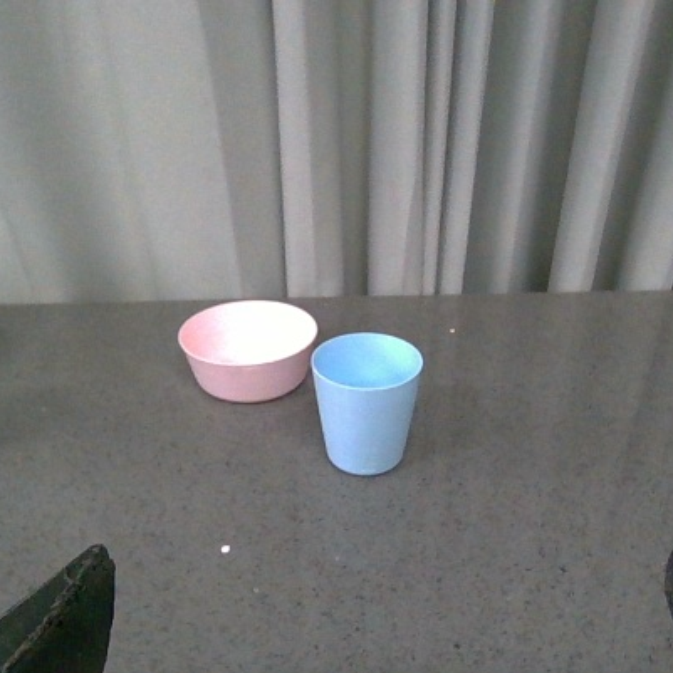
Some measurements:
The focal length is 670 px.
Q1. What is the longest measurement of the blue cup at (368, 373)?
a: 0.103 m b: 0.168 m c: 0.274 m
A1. a: 0.103 m

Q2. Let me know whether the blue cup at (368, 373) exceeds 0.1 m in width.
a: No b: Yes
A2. a: No

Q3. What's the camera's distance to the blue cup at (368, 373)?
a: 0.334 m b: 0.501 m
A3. b: 0.501 m

